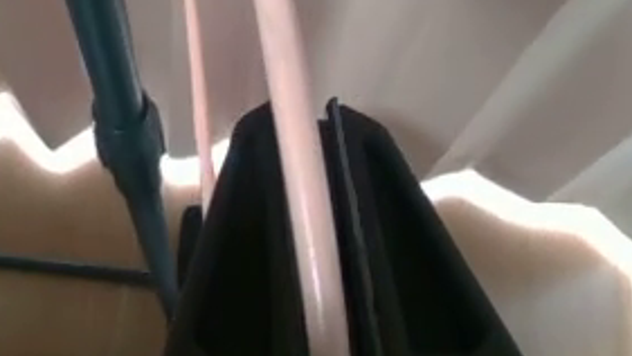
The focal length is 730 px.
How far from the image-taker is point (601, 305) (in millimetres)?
1165

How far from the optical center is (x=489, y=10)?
70.5cm

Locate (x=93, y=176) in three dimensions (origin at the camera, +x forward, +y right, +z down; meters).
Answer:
(1.036, -0.323, -0.001)

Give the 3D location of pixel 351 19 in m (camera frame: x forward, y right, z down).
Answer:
(0.715, 0.033, -0.154)

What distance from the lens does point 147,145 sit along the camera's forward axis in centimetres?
30.9

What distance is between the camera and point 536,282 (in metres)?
1.158

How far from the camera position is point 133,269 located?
1006 mm

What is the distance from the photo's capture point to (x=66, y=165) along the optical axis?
40.48 inches

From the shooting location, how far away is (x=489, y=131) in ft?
3.285

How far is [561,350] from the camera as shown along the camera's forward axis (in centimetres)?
113.4

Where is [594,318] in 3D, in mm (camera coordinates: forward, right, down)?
(1156, 420, 214)

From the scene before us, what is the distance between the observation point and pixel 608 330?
1154 millimetres
